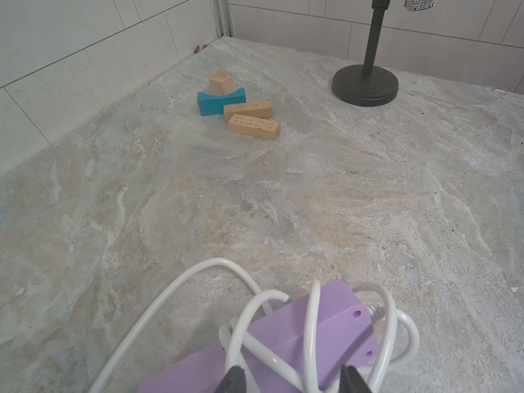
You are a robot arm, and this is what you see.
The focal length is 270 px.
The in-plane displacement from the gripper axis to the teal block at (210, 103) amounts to 13 centimeters to the left and 5 centimeters up.
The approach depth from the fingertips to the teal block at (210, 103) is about 39 centimeters.
